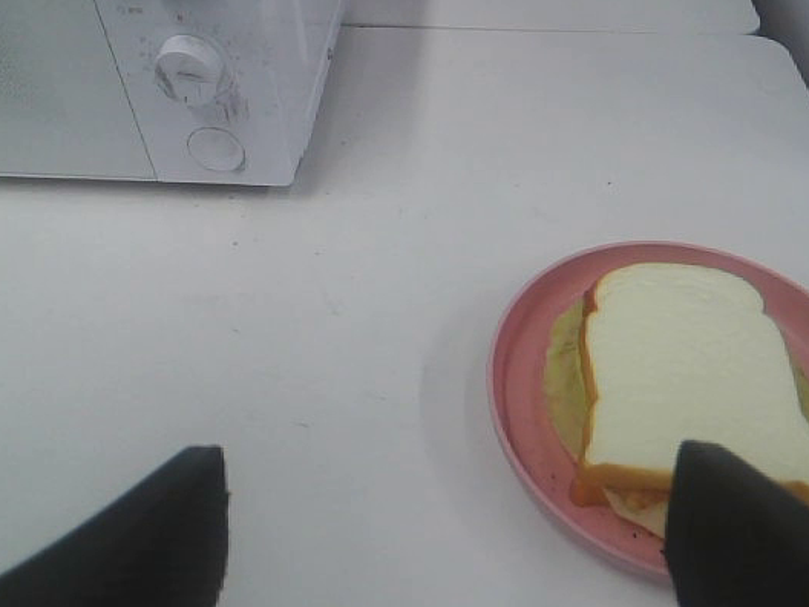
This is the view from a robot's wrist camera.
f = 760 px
Distance from the jaw tips to the sandwich at 694,368 along the approach axis?
Answer: Still 0.238 m.
How far ahead of your fingertips is the pink plate at 517,383, counting only the way the gripper faces?
Answer: 0.273 m ahead.
Give the lateral move that would center the gripper on the pink plate at 517,383.
Answer: Should be 0.044 m to the right.
